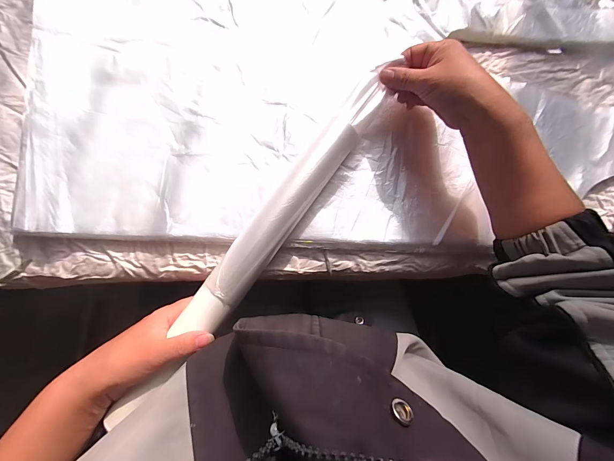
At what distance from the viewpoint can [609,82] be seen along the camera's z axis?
0.395 m

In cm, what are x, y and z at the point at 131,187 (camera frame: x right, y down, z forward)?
(-18.4, -4.5, 31.4)

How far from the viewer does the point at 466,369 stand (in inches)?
18.03

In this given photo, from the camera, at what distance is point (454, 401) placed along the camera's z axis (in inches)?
8.40

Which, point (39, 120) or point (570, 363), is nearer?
point (570, 363)

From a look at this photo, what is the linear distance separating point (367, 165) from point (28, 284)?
15.29 inches

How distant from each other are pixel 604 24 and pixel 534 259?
373 millimetres

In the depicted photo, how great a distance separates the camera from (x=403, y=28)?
36.1 cm

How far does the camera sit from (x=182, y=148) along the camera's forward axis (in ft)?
1.059

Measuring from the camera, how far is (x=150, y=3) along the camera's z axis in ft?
1.088

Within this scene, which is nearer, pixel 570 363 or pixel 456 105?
pixel 570 363

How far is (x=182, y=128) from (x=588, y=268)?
0.387 meters

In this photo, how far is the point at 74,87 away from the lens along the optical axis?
309 millimetres

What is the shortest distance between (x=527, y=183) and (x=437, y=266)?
0.132m

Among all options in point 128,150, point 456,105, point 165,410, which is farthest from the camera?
point 128,150

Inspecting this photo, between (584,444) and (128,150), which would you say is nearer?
(584,444)

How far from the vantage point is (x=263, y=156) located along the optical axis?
33.1 cm

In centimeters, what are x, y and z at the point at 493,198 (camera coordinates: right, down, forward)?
(18.2, -3.2, 29.4)

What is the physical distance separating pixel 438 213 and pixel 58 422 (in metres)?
0.400

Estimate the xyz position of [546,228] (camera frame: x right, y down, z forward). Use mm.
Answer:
(203, -2, 254)

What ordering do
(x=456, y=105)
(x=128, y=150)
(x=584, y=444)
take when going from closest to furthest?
(x=584, y=444), (x=456, y=105), (x=128, y=150)

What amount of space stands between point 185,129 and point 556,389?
392 mm

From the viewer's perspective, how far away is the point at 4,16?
31.7 cm
